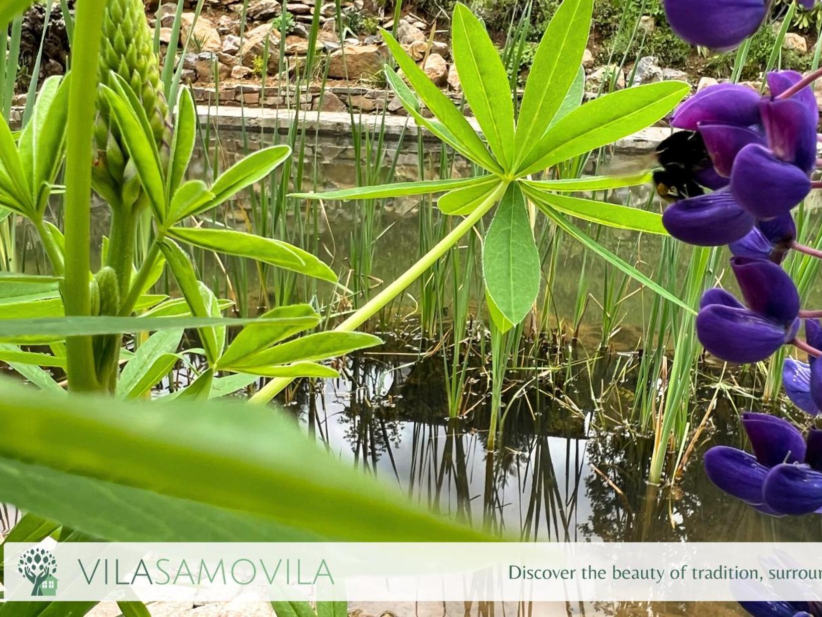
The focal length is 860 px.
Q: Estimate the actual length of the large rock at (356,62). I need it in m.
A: 0.31 m
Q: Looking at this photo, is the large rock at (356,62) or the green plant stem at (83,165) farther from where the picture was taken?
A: the large rock
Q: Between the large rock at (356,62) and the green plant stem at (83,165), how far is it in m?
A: 4.13 m
